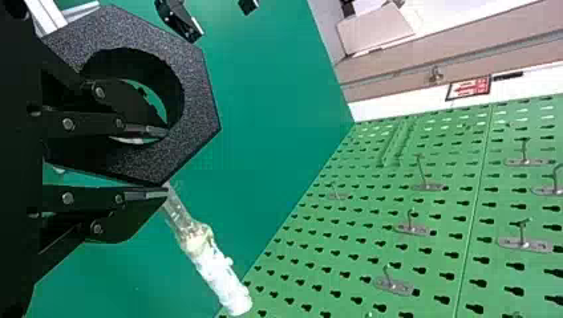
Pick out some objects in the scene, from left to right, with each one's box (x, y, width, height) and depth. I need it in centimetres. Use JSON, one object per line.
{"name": "green pegboard", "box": [244, 97, 319, 221], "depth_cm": 67.3}
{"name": "metal pegboard hook", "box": [328, 180, 20, 25], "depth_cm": 89.4}
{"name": "metal pegboard hook", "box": [374, 264, 40, 31], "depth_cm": 58.3}
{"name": "metal pegboard hook", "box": [394, 208, 36, 28], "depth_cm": 66.5}
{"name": "metal pegboard hook", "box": [412, 154, 31, 38], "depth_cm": 75.2}
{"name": "red and white sign", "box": [446, 76, 45, 25], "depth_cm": 128.1}
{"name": "metal pegboard hook", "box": [498, 217, 56, 36], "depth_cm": 53.4}
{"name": "metal pegboard hook", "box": [506, 138, 42, 29], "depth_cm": 67.3}

